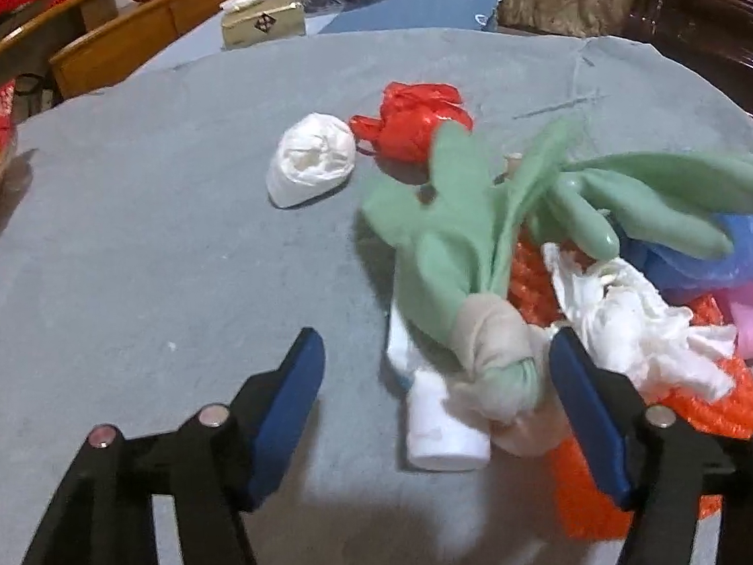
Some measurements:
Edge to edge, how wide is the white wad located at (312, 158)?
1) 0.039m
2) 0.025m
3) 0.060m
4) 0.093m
3) 0.060m
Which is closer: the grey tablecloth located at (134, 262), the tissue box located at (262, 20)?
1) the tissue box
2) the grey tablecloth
2) the grey tablecloth
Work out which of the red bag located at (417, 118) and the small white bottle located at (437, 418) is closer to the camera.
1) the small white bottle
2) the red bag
1) the small white bottle
